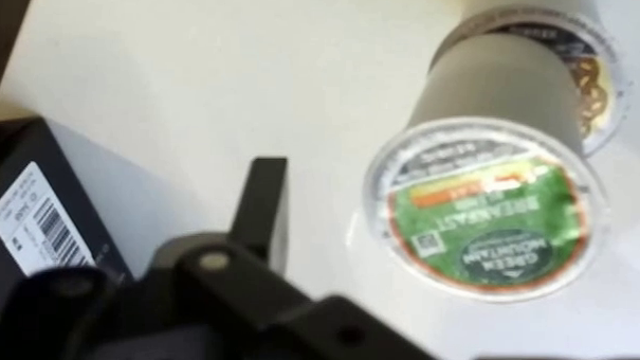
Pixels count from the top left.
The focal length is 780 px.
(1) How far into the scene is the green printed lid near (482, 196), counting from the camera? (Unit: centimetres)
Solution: 15.2cm.
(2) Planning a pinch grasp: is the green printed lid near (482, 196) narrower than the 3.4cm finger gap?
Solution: Nope.
